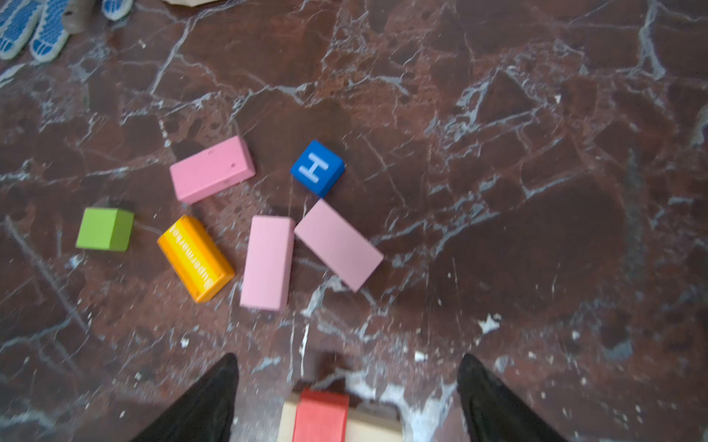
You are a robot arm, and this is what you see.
If the gripper slid straight sideways into the pale pink block seen at 269,255, which side of the pale pink block seen at 269,255, as the camera sees it, would take the hit, left or right? Return JSON.
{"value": "right"}
To grab the pale pink block seen at 269,255, should the gripper head left or right in the camera's view? Return JSON.
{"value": "left"}
